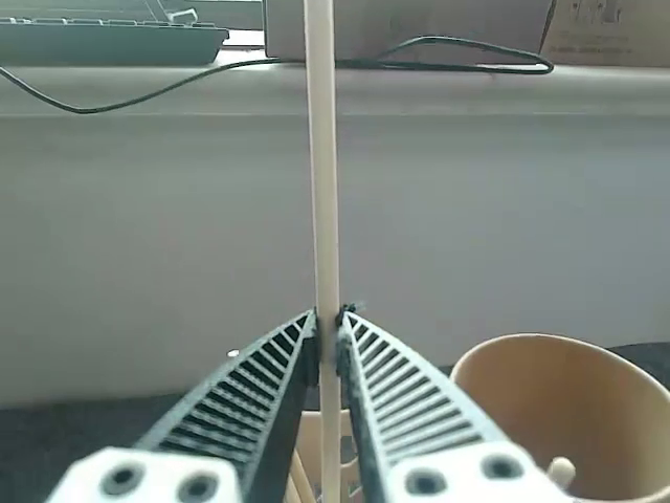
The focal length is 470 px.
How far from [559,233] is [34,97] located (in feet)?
1.328

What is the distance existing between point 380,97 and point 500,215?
0.156 meters

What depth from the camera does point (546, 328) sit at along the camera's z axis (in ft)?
1.512

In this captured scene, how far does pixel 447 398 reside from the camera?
92mm

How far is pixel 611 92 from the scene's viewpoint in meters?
0.340

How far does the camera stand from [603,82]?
0.337 m

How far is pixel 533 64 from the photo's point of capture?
32.3 cm

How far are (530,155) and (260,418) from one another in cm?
35.1

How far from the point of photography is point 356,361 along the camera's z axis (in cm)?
10.6

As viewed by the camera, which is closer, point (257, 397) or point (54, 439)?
point (257, 397)

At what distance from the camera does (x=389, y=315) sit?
0.425 m

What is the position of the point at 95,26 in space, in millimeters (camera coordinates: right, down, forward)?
(-138, -130, 275)

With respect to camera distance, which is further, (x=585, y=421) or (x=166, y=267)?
(x=166, y=267)

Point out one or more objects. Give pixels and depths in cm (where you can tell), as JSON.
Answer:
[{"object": "dark keyboard", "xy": [105, 40], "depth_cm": 28.0}, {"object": "pale wall", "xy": [157, 231], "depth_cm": 35.9}, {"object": "looping black cable", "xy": [461, 52]}, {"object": "light ledge", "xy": [157, 89], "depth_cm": 28.4}, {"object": "cardboard box", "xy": [608, 31], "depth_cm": 38.8}]

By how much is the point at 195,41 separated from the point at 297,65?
0.211ft

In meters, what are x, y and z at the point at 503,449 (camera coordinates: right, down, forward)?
(0.028, 0.032, 0.077)

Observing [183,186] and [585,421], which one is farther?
[183,186]

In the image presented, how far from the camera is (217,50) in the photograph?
302 millimetres
